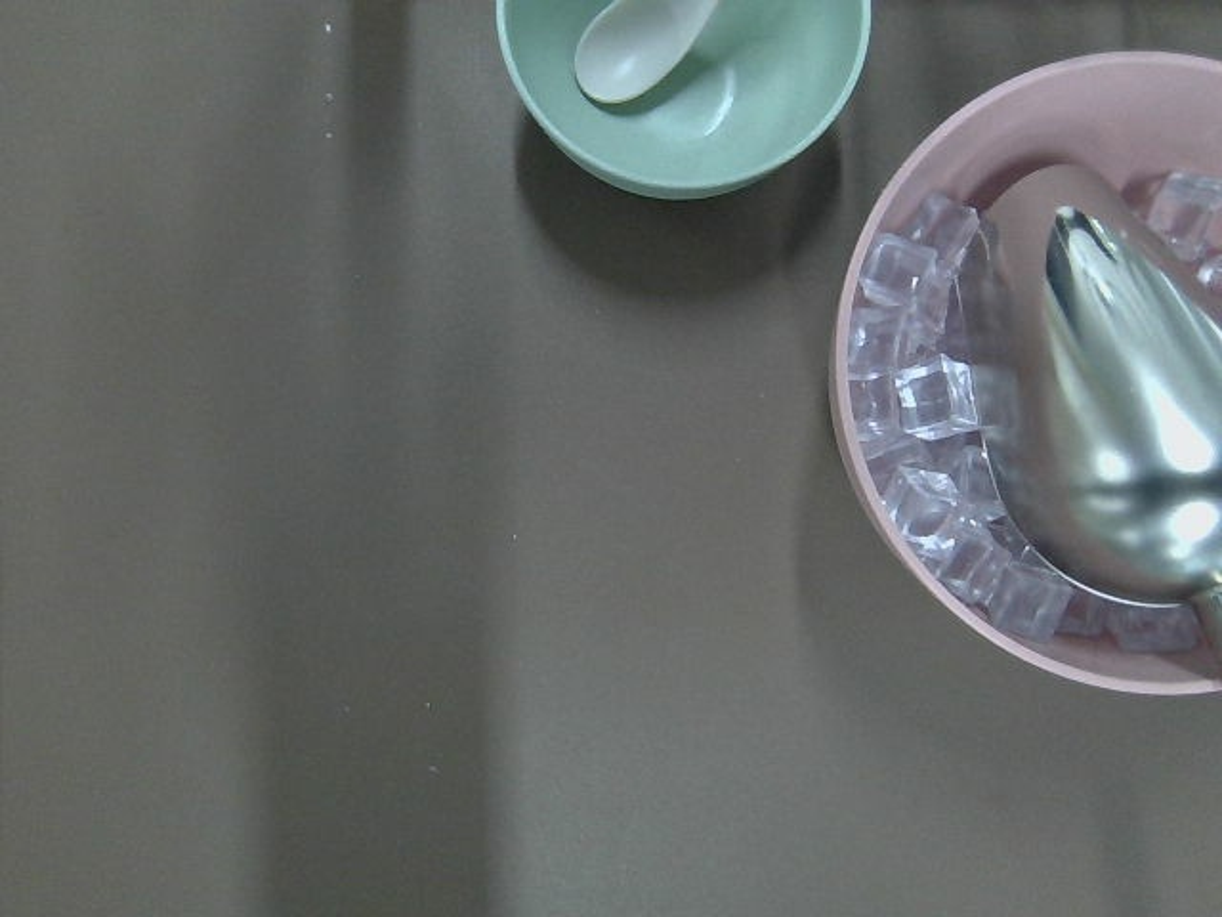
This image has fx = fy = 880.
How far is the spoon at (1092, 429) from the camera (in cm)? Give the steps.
Real size: about 14.5 cm
Edges: (1092, 170), (1092, 589)
Size in pixels = 589 - 170 = 419 px
Depth = focal length * real size / size in pixels = 880 * 14.5 / 419 = 30.5 cm
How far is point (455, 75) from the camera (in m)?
0.371
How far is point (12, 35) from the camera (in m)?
0.370
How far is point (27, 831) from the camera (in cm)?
34.3
